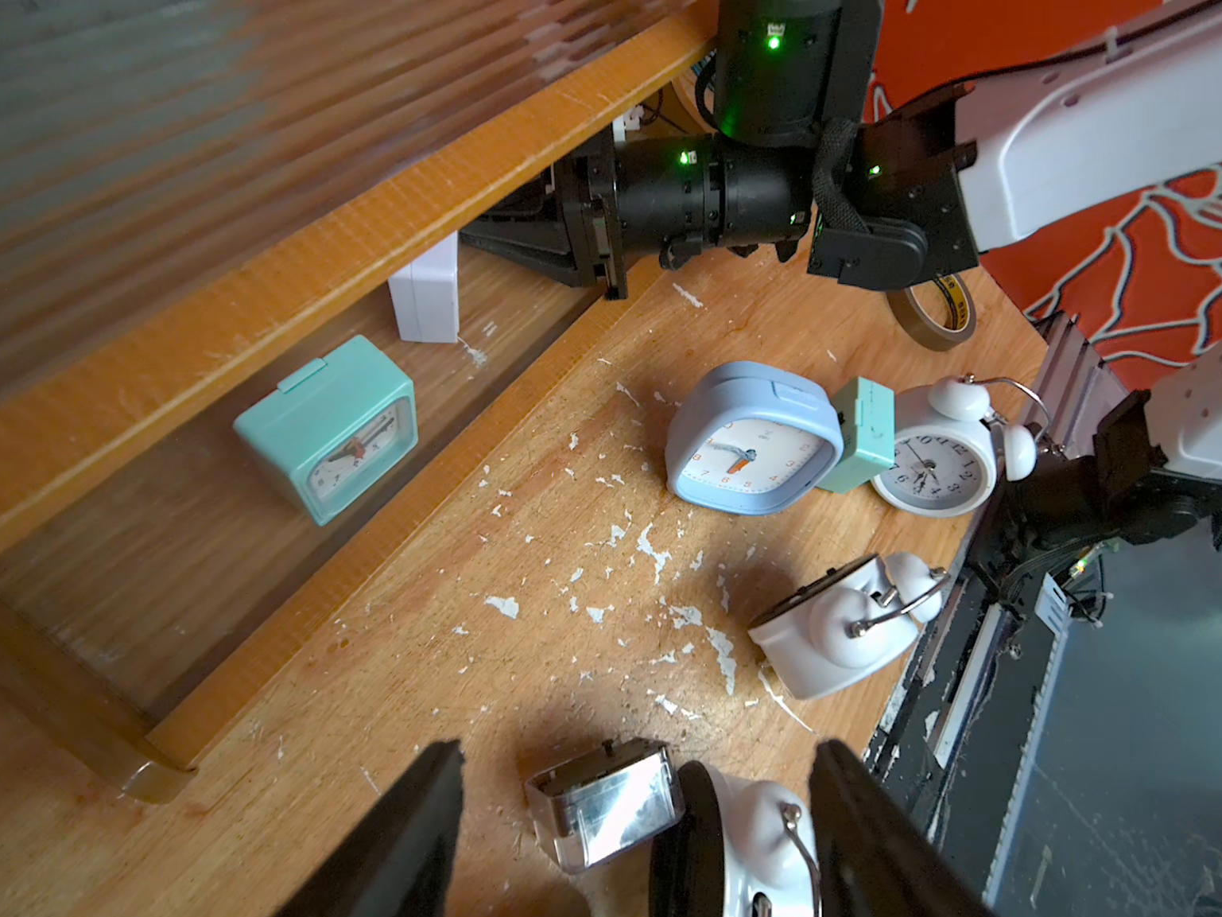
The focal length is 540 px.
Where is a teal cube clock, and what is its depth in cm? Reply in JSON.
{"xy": [331, 429], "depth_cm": 20.6}
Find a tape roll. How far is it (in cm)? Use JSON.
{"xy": [941, 332], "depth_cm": 50.4}
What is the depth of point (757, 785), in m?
0.225
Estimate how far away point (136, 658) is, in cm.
22.2
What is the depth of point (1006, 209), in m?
0.250
